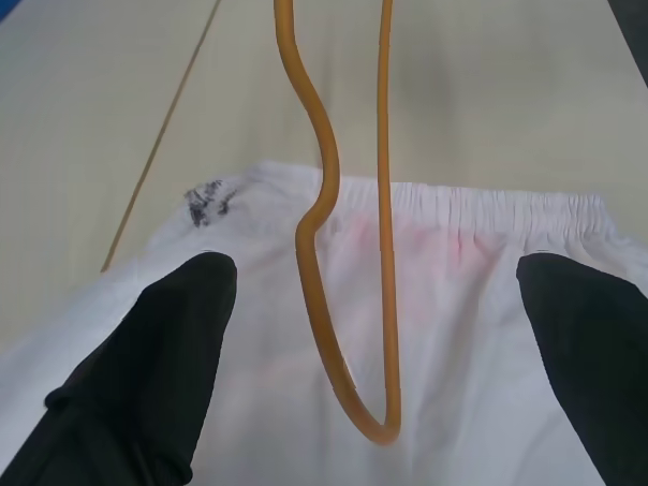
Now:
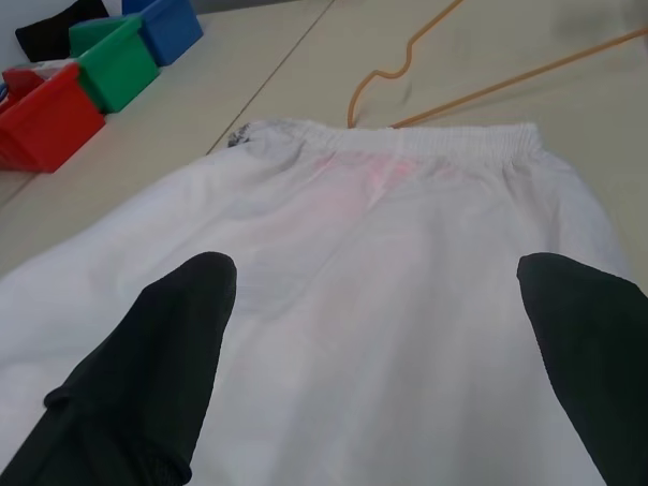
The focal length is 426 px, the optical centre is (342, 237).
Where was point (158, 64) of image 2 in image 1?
out of view
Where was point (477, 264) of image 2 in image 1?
hidden
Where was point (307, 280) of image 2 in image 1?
[412, 446]
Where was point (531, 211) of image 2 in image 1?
hidden
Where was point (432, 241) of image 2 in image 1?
[533, 359]
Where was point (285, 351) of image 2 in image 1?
out of view
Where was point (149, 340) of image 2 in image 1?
on the gripper
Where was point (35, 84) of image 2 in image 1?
out of view
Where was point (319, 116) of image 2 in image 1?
[290, 146]
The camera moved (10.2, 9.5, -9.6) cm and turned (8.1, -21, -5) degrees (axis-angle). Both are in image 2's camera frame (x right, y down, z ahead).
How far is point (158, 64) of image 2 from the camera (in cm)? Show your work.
In image 1: out of view, so can't triangulate
Depth by eye ≈ 62.3 cm
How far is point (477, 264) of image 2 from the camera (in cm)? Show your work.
In image 1: hidden, so can't triangulate
Depth by eye ≈ 23.2 cm
